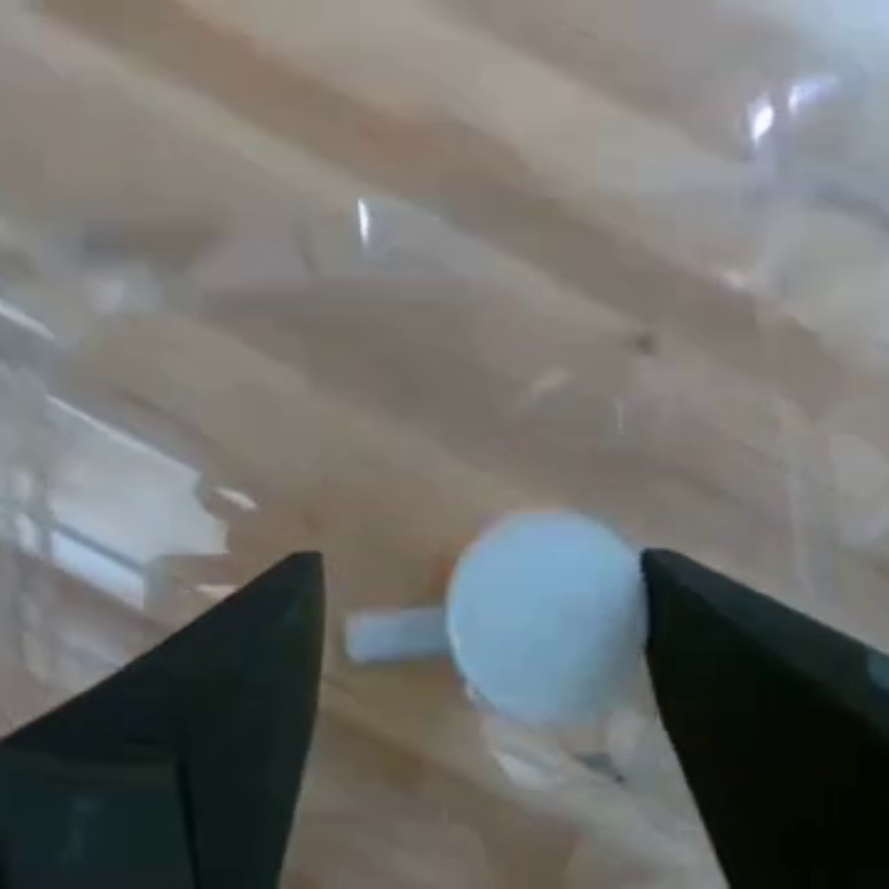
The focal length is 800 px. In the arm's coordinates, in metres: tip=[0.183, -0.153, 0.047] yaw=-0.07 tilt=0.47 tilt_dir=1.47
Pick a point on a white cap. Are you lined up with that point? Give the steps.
White cap: at (546, 621)
Going straight down, the gripper lands at: (494, 578)
Offset right in the image ~ 0.005 m
Offset up in the image ~ -0.005 m
Image right, in the arm's axes = (cos(yaw), sin(yaw)) = (cos(-0.07), sin(-0.07)) = (0.998, -0.070)
Image up, in the arm's axes = (-sin(yaw), cos(yaw)) = (0.070, 0.998)
Move = offset right * image right + offset up * image up = 0.005 * (0.998, -0.070) + (-0.005) * (0.070, 0.998) = (0.005, -0.005) m
New position = tip + move = (0.183, -0.153) + (0.005, -0.005) = (0.188, -0.158) m
Distance to move = sqrt(0.005**2 + (-0.005)**2) = 0.007 m
Lined up (within 0.02 m)? 0.007 < 0.02, so yes
